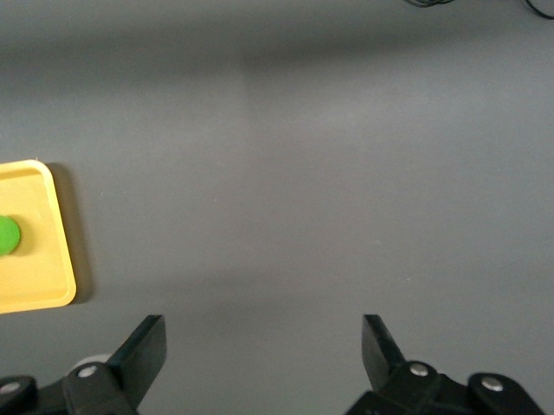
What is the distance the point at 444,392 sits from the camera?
99 mm

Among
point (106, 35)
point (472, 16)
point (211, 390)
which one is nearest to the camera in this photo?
point (472, 16)

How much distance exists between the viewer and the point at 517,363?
59.0cm

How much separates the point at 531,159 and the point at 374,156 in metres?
0.257

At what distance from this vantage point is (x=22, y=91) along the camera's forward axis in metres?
0.584

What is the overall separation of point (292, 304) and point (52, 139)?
20.46 inches

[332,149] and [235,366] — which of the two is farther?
[235,366]

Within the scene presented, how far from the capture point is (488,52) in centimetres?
53.4

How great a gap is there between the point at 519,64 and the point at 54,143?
2.620 ft

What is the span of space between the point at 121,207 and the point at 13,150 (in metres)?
0.221

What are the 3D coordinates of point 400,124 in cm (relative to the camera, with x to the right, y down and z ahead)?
(20.1, -14.1, 55.4)

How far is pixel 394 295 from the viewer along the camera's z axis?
1.930 feet

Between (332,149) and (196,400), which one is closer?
(332,149)

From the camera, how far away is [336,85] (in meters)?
0.553

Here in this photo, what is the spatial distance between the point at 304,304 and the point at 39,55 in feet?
2.087

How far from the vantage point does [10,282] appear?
0.625 m

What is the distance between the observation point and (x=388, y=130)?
55.6 cm

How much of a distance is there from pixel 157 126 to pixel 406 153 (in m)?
0.426

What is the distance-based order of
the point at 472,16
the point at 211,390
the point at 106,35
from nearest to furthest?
the point at 472,16 < the point at 106,35 < the point at 211,390

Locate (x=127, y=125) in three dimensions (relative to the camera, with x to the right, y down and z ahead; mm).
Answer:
(-264, -145, 580)

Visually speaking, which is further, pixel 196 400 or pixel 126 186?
pixel 196 400

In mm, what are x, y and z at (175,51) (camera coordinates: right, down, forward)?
(-175, -266, 561)

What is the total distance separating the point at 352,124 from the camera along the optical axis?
55.8 centimetres
